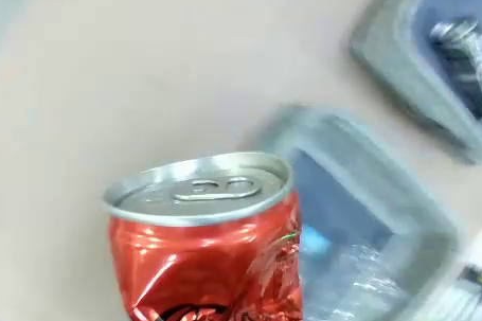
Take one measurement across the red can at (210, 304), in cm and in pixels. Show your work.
Physical span ≈ 5.1 cm
Edges: (129, 315), (301, 293)
Span in the image = sqrt((301 - 129)^2 + (315 - 293)^2) = 173 px
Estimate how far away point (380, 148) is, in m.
0.30
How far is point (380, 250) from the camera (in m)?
0.40
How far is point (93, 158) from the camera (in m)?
0.35
